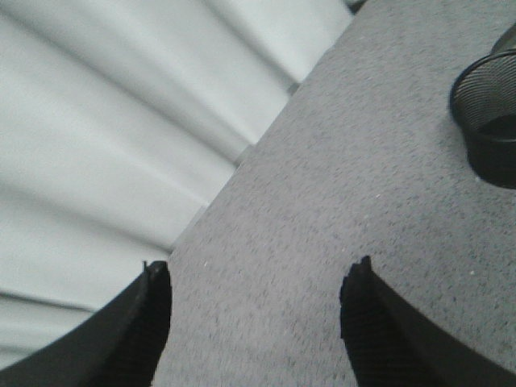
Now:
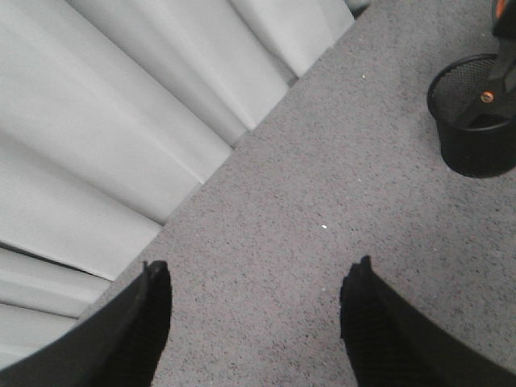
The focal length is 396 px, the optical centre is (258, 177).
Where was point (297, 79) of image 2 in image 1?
[297, 86]
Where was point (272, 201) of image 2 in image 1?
[283, 224]
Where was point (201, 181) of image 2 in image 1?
[206, 204]
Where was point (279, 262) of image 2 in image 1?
[297, 292]
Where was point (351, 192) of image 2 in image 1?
[370, 209]
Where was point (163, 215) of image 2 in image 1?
[168, 242]
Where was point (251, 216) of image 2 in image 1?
[262, 241]
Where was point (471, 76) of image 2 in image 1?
[498, 77]
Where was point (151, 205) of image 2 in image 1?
[153, 235]
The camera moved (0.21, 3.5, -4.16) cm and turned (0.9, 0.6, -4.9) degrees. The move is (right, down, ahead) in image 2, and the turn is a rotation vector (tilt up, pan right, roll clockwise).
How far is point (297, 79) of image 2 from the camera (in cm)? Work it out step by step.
Same point in image 1: (297, 86)
Lens distortion: small
Corrected for the turn = (297, 86) rotated by (-0.9, -0.6, 4.9) degrees = (300, 96)
Shift in y = 96 - 79 = 17 px
Pixels from centre = 96 - 177 = -81 px
Depth = (focal length * move down - pixels from centre * move ahead) / shift = (396 * 3.5 - (-81) * (-4.16)) / 17 = (1386 - 336.96) / 17 = 1049.04 / 17 = 61.7 cm
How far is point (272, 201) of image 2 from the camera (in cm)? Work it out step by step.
Same point in image 1: (283, 224)
Lens distortion: small
Corrected for the turn = (283, 224) rotated by (-0.9, -0.6, 4.9) degrees = (275, 232)
Shift in y = 232 - 201 = 31 px
Pixels from centre = 232 - 177 = 55 px
Depth = (focal length * move down - pixels from centre * move ahead) / shift = (396 * 3.5 - 55 * (-4.16)) / 31 = (1386 - (-228.8)) / 31 = 1614.8 / 31 = 52.1 cm
